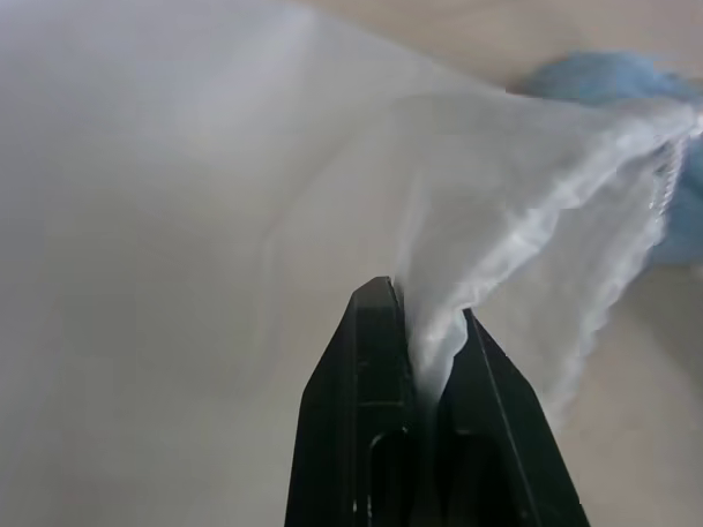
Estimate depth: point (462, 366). 6.3 cm.
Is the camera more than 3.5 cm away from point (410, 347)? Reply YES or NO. YES.
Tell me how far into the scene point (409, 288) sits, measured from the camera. 7.5 cm.
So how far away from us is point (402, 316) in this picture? 7.1 cm.
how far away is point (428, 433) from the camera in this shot 6.1 cm.
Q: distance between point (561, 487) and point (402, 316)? 3.1 cm.
